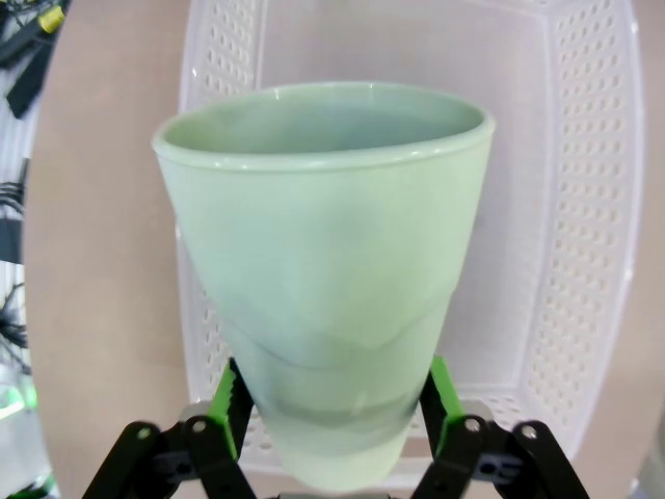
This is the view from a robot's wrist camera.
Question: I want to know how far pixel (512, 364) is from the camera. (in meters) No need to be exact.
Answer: 0.24 meters

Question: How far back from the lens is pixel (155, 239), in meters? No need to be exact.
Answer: 0.24 meters

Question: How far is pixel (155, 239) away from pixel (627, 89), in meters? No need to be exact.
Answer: 0.30 meters

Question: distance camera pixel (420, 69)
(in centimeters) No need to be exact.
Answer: 22 centimeters

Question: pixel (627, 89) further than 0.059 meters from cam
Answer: yep

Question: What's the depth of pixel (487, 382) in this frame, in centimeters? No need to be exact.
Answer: 24 centimeters

